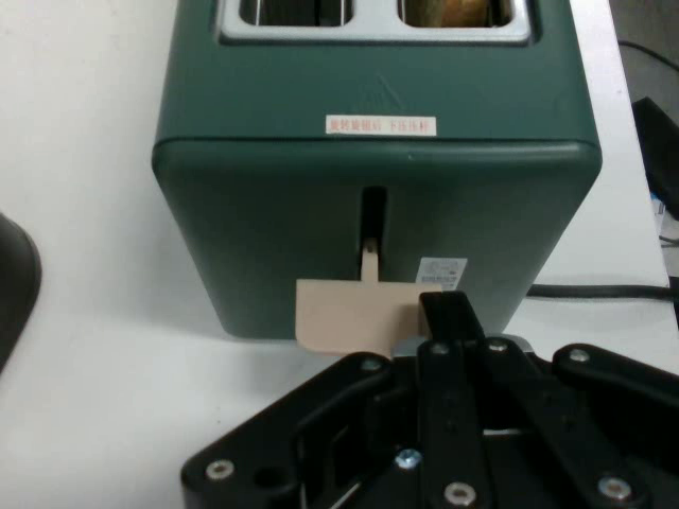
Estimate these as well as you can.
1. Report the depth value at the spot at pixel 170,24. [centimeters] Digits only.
42.5
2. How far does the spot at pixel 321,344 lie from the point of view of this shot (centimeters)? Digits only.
21.7
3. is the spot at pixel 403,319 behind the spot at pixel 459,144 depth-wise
Yes
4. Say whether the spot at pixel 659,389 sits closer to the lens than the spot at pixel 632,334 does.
Yes
